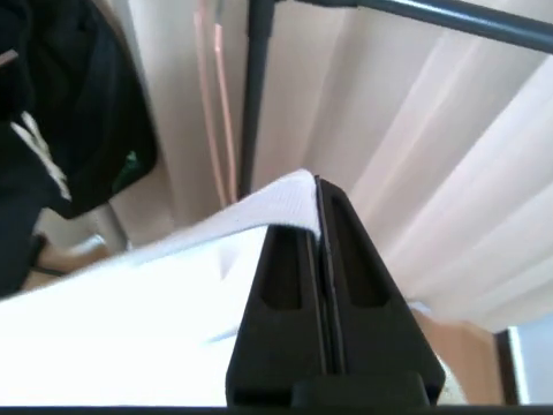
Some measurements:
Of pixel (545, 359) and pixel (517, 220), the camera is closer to pixel (517, 220).
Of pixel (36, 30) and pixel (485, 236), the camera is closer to pixel (36, 30).
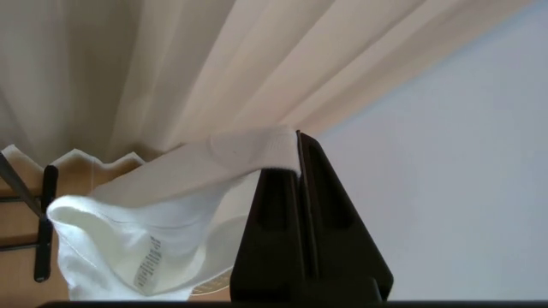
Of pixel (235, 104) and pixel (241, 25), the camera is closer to pixel (241, 25).
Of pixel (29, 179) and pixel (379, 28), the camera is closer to pixel (379, 28).
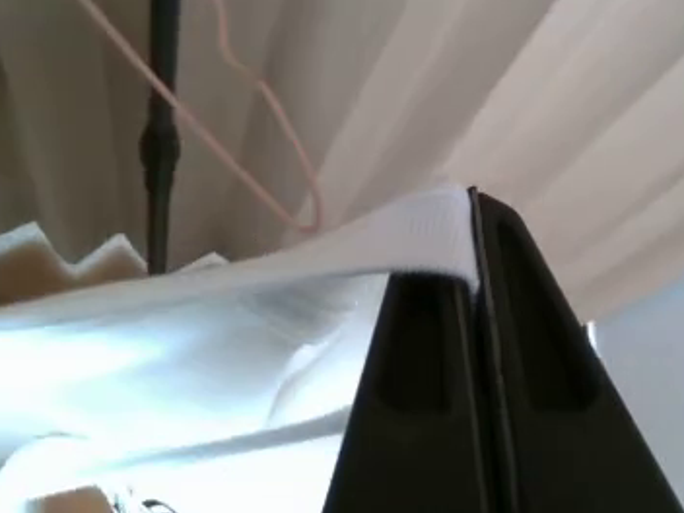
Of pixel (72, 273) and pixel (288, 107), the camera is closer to pixel (288, 107).
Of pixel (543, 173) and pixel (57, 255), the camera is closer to pixel (543, 173).
